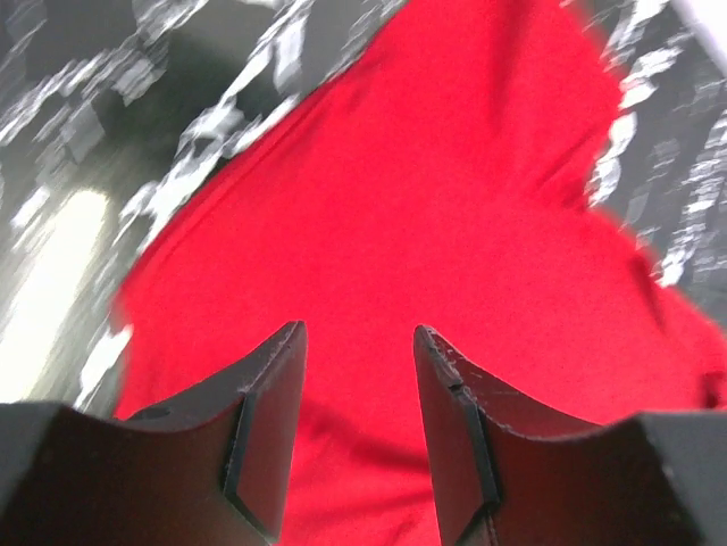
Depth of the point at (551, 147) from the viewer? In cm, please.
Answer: 32.3
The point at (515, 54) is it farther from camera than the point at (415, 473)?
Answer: no
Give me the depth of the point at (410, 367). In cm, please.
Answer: 31.6
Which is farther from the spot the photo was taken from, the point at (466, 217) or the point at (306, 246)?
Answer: point at (466, 217)
